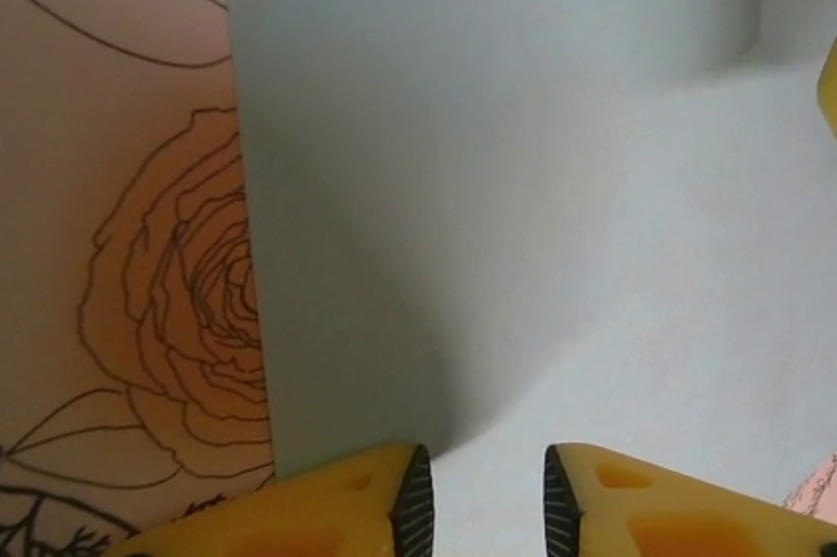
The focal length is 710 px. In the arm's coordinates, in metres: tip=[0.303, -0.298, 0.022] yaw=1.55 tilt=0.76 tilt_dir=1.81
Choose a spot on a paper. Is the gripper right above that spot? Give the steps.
Paper: pixel (77, 378)
Spot straight below the gripper: (451, 451)
Gap right in the image ~ -0.044 m
Gap up in the image ~ 0.028 m
Image right, in the arm's axes = (cos(yaw), sin(yaw)) = (cos(1.55), sin(1.55)) = (0.021, 1.000)
Image up, in the arm's axes = (-sin(yaw), cos(yaw)) = (-1.000, 0.021)
Move = gap right * image right + gap up * image up = -0.044 * (0.021, 1.000) + 0.028 * (-1.000, 0.021) = (-0.029, -0.043) m
Goal = tip + move = (0.303, -0.298) + (-0.029, -0.043) = (0.274, -0.341) m
Distance to move = sqrt((-0.029)**2 + (-0.043)**2) = 0.052 m
Lined up (within 0.02 m)? 0.052 >= 0.02, so no
